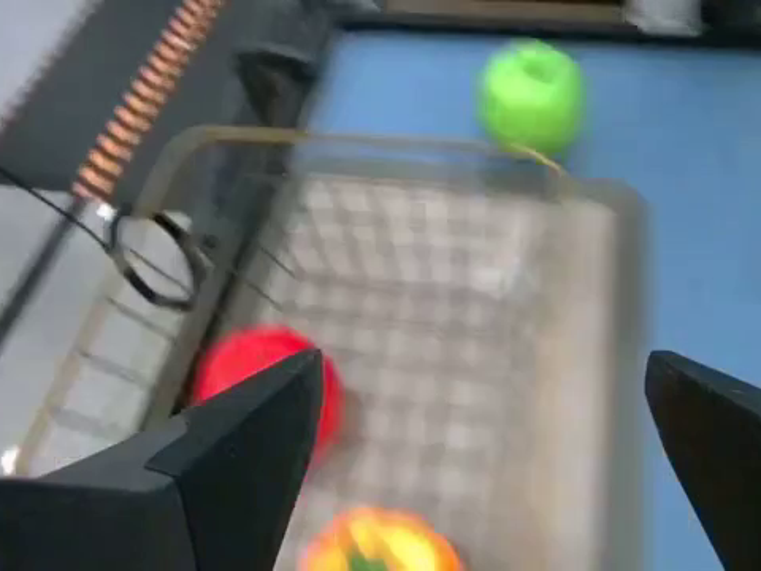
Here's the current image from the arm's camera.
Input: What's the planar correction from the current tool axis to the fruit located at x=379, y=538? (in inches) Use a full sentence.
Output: The gripper should go 1.5 inches to the left and 5.3 inches down.
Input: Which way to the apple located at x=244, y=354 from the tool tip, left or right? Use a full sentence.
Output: Relative to the gripper, the apple located at x=244, y=354 is on the left.
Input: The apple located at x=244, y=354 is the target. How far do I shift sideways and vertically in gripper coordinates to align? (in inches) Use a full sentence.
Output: The gripper should go 4.6 inches to the left and 2.9 inches down.
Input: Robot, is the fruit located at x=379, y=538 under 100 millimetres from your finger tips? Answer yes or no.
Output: no
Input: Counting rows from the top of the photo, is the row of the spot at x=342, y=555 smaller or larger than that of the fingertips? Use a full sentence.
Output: The row number is larger for the spot at x=342, y=555.
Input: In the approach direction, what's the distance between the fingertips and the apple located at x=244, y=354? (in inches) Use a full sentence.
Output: The approach depth from the fingertips to the apple located at x=244, y=354 is about 6.2 inches.
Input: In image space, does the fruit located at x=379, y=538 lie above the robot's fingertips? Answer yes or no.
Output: No.
